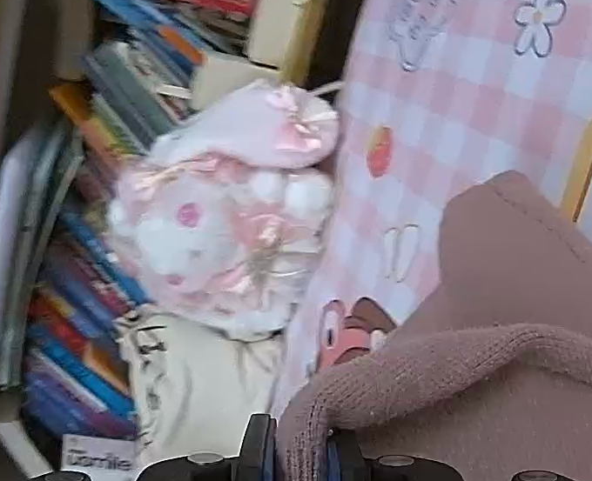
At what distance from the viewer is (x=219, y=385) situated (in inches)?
24.39

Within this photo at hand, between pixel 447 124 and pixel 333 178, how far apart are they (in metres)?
0.167

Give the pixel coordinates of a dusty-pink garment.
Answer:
(558, 384)

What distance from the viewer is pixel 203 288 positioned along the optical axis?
0.544m

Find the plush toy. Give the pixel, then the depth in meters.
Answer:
(227, 228), 0.510 meters

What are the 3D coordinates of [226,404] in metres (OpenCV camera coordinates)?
(-0.068, 0.159, 0.618)

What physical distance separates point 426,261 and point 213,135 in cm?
20.6

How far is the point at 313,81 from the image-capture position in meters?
0.567

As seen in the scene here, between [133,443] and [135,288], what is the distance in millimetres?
210

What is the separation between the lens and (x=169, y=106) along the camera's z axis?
0.616m

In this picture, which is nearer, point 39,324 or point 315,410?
point 315,410

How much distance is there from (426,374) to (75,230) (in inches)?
21.78

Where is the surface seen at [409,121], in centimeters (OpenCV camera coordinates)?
(7.5, -8.0, 42.6)

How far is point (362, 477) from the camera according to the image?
3.87 inches

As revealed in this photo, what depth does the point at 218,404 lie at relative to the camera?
2.046ft

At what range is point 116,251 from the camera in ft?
1.719

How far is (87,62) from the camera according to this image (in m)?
0.597

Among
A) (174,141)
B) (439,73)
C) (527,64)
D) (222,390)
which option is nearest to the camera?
(527,64)

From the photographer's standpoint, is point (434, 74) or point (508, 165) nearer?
point (508, 165)
